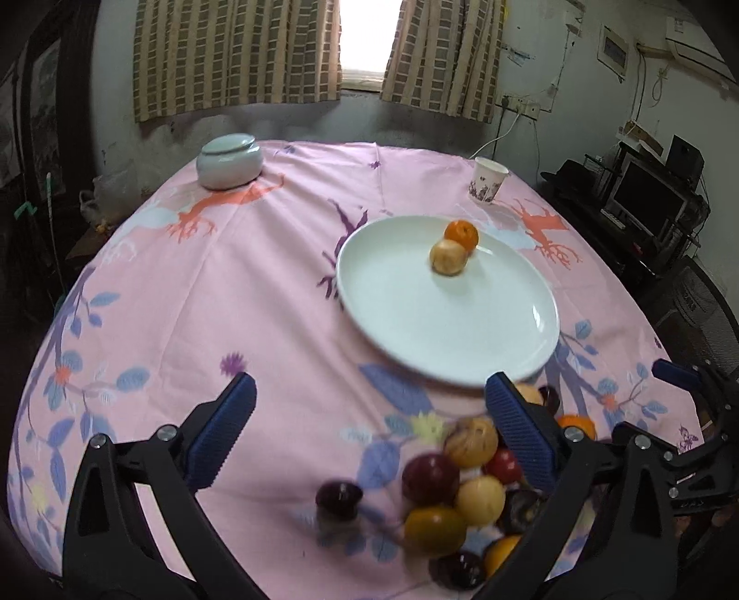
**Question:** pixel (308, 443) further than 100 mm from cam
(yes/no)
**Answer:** Yes.

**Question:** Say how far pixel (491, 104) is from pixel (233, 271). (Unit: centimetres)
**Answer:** 114.7 cm.

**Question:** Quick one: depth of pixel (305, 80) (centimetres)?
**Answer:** 80.2 cm.

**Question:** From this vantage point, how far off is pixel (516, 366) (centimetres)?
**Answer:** 24.2 cm.

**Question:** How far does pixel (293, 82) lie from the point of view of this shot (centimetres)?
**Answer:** 80.7 cm.

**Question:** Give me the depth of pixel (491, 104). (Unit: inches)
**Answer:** 35.0 in.

